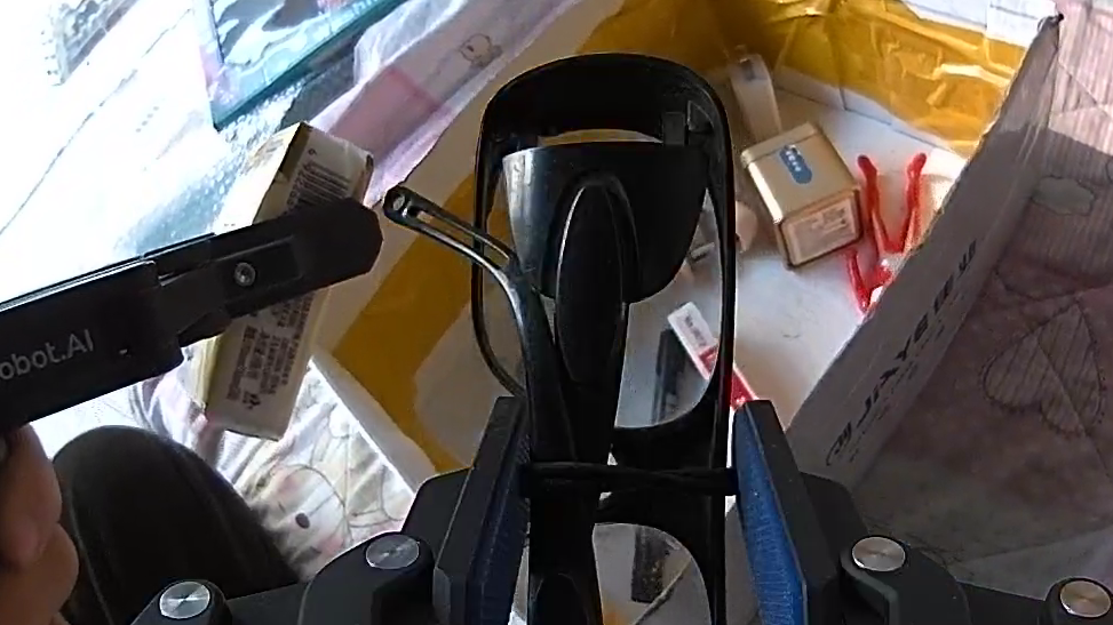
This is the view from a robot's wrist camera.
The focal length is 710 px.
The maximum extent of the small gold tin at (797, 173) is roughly 6.5 centimeters.
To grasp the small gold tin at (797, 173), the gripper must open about 4.5 centimeters.
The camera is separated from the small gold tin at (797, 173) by 33.8 centimeters.
